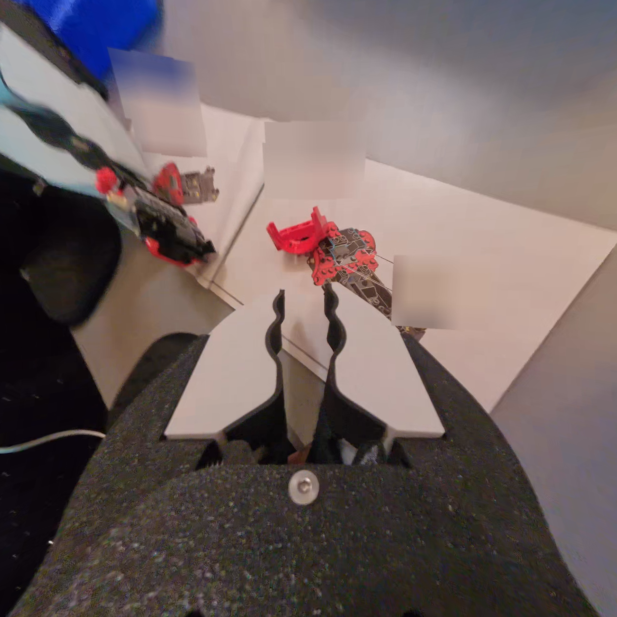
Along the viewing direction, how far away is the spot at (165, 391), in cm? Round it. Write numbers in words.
Seven centimetres
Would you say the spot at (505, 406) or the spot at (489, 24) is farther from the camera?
The spot at (489, 24)
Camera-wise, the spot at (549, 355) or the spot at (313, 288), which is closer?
The spot at (549, 355)
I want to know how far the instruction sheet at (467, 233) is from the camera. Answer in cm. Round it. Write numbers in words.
Thirteen centimetres
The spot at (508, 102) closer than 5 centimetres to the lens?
No
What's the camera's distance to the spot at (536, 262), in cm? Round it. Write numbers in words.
Twelve centimetres
